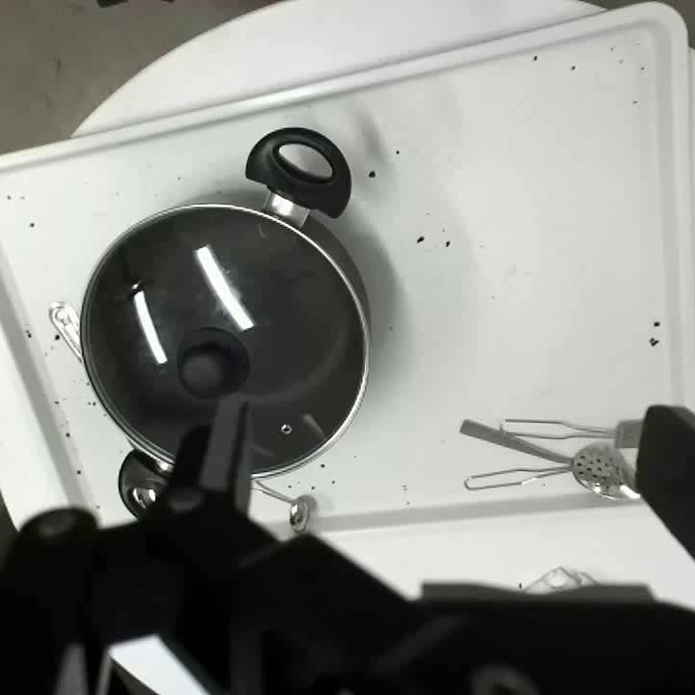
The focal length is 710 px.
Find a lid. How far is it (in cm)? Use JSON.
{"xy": [219, 312], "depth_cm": 69.2}
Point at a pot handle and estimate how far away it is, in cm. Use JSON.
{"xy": [314, 191], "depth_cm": 52.9}
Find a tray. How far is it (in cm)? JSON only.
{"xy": [515, 233], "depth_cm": 62.2}
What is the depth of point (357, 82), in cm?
58.1
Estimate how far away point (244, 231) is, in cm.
63.2
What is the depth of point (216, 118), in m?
0.608
